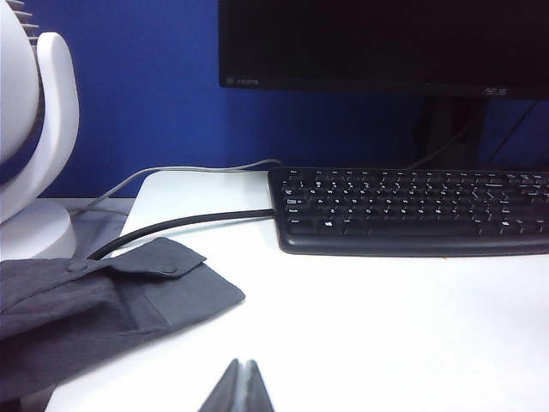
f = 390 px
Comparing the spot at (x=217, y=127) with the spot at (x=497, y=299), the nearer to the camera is the spot at (x=497, y=299).
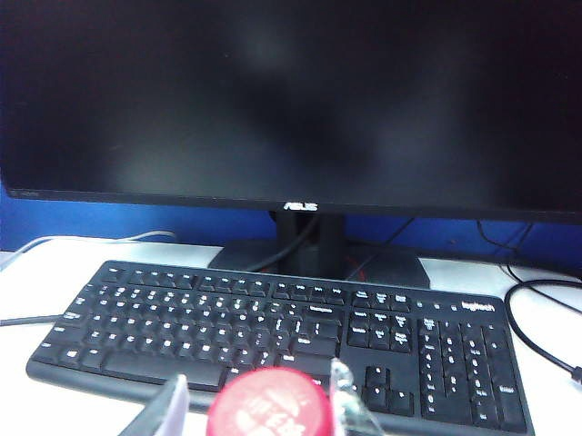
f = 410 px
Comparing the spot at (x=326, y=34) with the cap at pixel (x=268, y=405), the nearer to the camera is the cap at pixel (x=268, y=405).
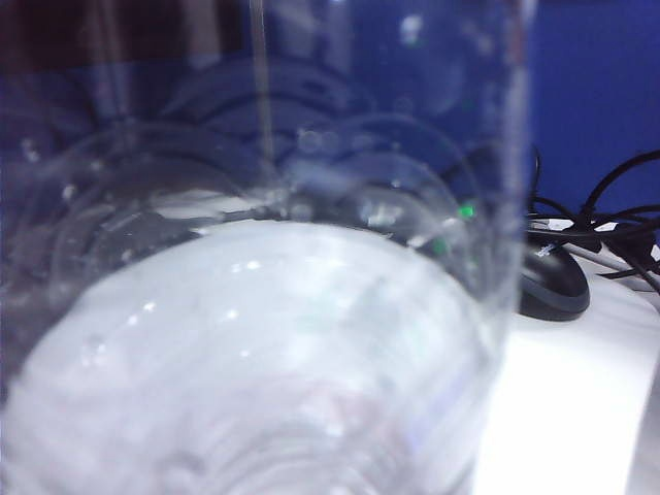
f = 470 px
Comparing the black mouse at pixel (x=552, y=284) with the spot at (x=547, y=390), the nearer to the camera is the spot at (x=547, y=390).
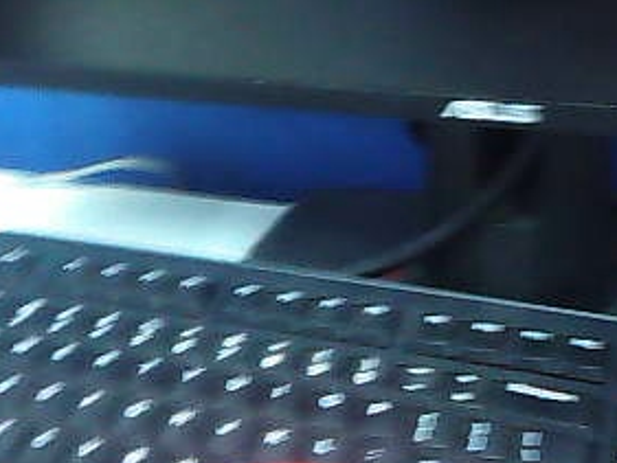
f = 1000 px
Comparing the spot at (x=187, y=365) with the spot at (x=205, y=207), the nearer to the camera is the spot at (x=187, y=365).
